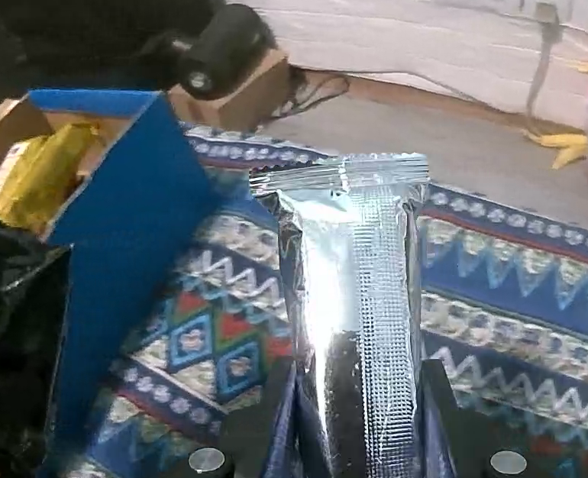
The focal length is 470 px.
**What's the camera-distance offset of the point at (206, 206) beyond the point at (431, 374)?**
27.1 centimetres

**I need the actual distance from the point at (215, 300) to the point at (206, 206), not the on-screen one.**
8.9 centimetres

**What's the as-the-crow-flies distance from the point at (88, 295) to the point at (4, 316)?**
17.6 centimetres

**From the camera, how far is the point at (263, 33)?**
101.0 centimetres

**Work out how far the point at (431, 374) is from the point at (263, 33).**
104.1 centimetres

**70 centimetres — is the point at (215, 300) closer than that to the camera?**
yes

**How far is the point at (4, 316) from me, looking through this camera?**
11.8 centimetres

